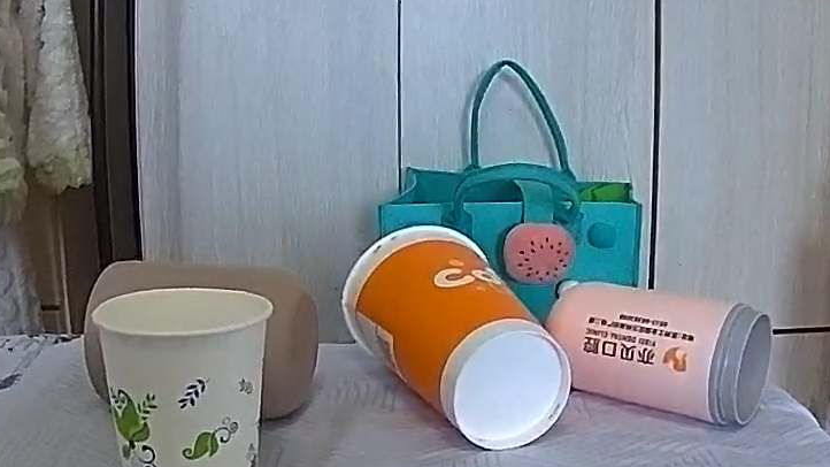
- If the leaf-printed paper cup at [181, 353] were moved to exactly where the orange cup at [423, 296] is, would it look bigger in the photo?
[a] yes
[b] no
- b
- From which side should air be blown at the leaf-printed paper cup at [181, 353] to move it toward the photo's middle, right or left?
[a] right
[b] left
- b
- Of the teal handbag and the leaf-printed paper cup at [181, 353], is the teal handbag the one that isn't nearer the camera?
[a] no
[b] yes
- b
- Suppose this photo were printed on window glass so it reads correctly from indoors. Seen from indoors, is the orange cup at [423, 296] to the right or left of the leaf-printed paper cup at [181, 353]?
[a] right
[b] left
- a
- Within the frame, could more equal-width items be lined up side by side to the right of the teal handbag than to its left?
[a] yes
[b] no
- b
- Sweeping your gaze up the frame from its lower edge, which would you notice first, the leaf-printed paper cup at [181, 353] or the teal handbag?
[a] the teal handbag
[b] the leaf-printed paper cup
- b
